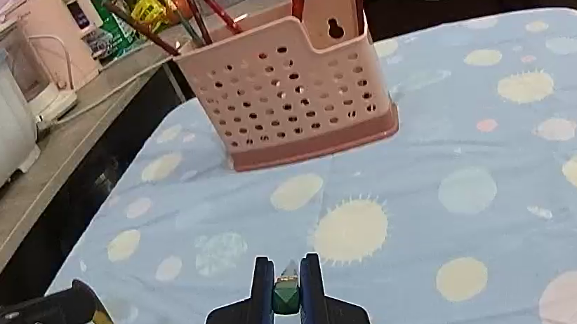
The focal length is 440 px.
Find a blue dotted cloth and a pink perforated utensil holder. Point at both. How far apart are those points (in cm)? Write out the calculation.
Blue dotted cloth: pixel (549, 229), depth ≈ 25.9 cm
Pink perforated utensil holder: pixel (287, 90), depth ≈ 40.6 cm
Gap across the image ≈ 21.4 cm
Depth gap = 40.6 − 25.9 = 14.7 cm
Total distance = √(gap across the image² + depth gap²) = √(21.4² + 14.7²) = 26.0 cm
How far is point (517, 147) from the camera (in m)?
0.33
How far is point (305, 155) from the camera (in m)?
0.45
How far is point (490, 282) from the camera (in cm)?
25.1
